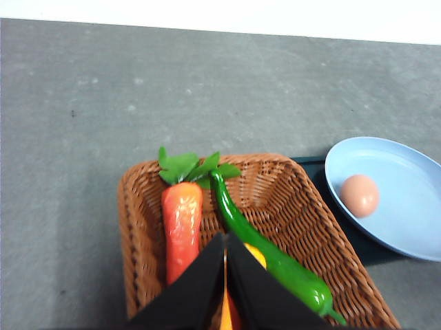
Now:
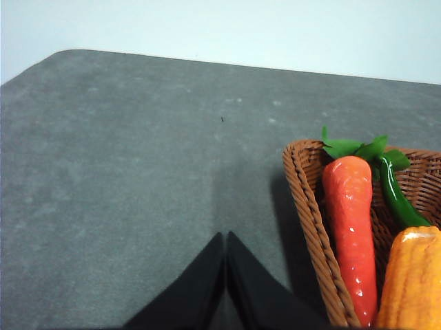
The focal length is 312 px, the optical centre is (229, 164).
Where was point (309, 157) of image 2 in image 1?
[150, 180]
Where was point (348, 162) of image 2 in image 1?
[178, 192]
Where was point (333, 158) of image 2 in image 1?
[169, 183]
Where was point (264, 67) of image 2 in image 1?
[128, 25]
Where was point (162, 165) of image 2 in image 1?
out of view
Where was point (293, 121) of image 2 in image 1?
[154, 105]
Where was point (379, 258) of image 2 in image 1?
hidden
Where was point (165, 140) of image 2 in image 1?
[0, 157]
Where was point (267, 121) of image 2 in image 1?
[126, 109]
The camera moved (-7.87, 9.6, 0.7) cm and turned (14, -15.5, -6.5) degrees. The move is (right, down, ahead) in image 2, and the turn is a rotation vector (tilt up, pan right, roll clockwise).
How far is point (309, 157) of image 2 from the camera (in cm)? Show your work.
In image 1: (150, 180)
Lens distortion: small
Corrected for the turn = (150, 180) rotated by (-14, 15.5, 6.5) degrees = (229, 253)
Disparity in y = 253 - 157 = 96 px
Pixels from centre = 253 - 164 = 89 px
Depth = (focal length * move down - pixels from centre * move ahead) / disparity = (312 * 9.6 - 89 * 0.7) / 96 = (2995.2 - 62.3) / 96 = 2932.9 / 96 = 30.6 cm
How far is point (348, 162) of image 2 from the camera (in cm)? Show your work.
In image 1: (178, 192)
Lens distortion: small
Corrected for the turn = (178, 192) rotated by (-14, 15.5, 6.5) degrees = (255, 270)
Disparity in y = 270 - 162 = 108 px
Pixels from centre = 270 - 164 = 106 px
Depth = (focal length * move down - pixels from centre * move ahead) / disparity = (312 * 9.6 - 106 * 0.7) / 108 = (2995.2 - 74.2) / 108 = 2921 / 108 = 27.0 cm
